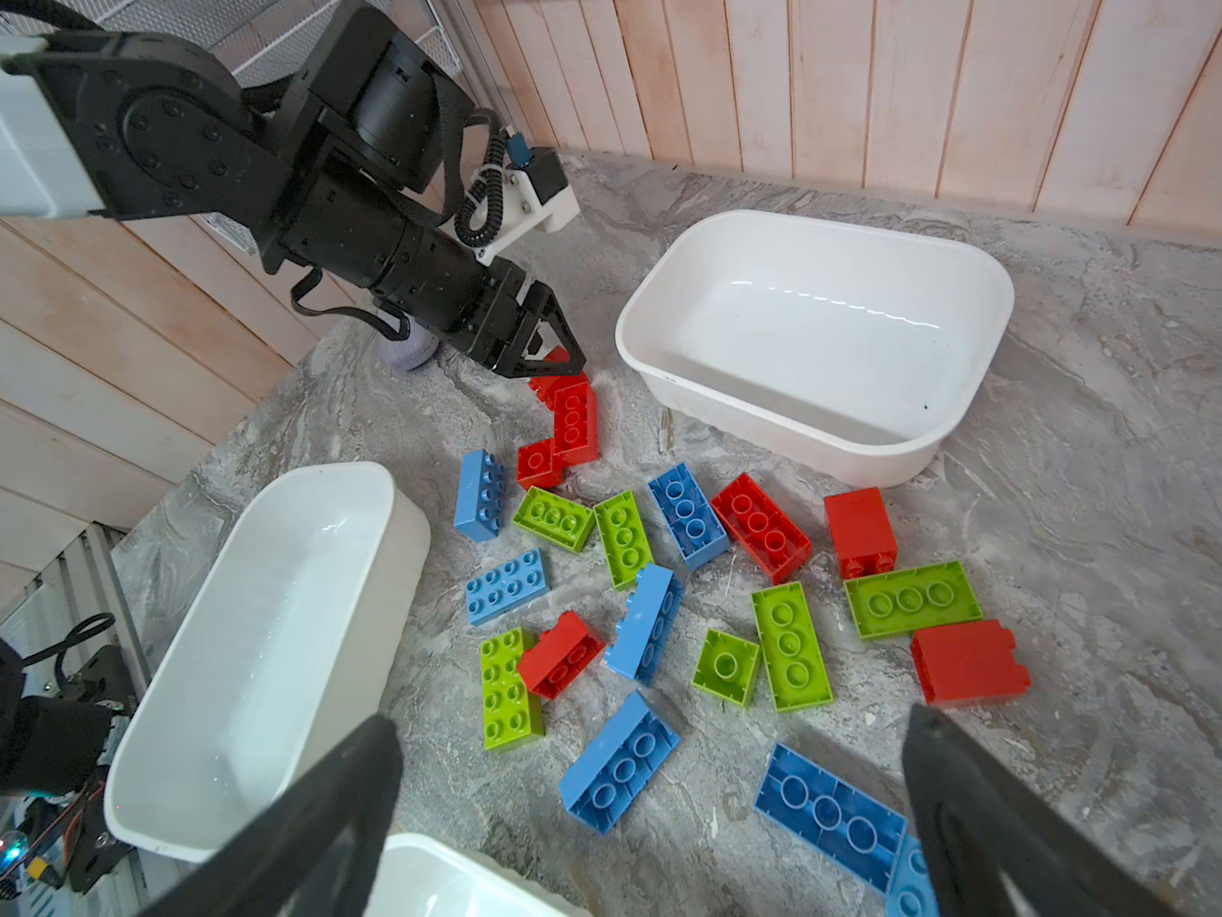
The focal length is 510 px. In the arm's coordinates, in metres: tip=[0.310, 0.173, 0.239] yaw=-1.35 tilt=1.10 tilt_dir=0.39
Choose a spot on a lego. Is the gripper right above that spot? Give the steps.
Lego: pixel (610, 775)
Where the gripper would land: (768, 797)
Offset right in the image ~ -0.084 m
Offset up in the image ~ 0.012 m
Image right, in the arm's axes = (cos(yaw), sin(yaw)) = (cos(-1.35), sin(-1.35)) = (0.219, -0.976)
Image up, in the arm's axes = (-sin(yaw), cos(yaw)) = (0.976, 0.219)
Move = offset right * image right + offset up * image up = -0.084 * (0.219, -0.976) + 0.012 * (0.976, 0.219) = (-0.007, 0.085) m
Goal = tip + move = (0.310, 0.173) + (-0.007, 0.085) = (0.303, 0.258) m
Distance to move = sqrt((-0.007)**2 + 0.085**2) = 0.085 m
Lined up (within 0.02 m)? 0.085 >= 0.02, so no
